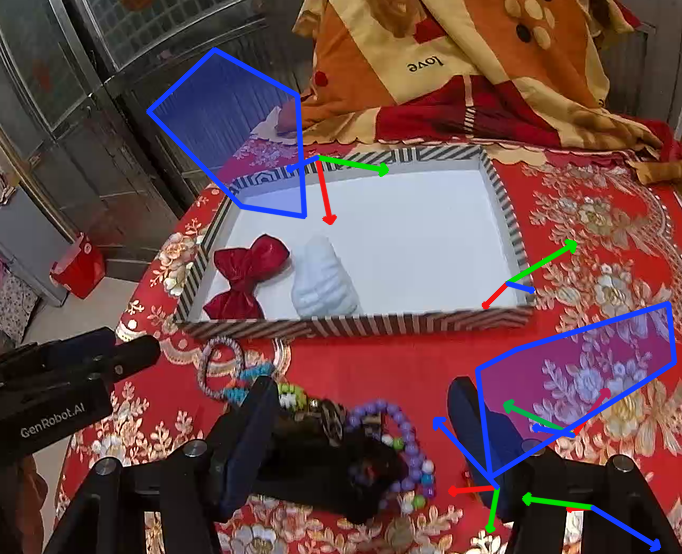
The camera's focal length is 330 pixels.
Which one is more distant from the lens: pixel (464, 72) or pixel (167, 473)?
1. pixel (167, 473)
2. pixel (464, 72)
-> 2. pixel (464, 72)
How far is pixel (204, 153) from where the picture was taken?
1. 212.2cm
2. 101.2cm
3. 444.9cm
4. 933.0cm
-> 2. 101.2cm
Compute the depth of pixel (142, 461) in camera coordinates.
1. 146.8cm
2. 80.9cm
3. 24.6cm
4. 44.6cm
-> 3. 24.6cm
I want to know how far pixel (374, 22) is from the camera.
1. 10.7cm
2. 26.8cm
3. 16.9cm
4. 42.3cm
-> 4. 42.3cm
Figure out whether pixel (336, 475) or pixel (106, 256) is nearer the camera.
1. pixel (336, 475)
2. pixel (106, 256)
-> 1. pixel (336, 475)
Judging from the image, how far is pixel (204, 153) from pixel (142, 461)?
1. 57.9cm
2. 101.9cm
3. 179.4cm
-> 2. 101.9cm
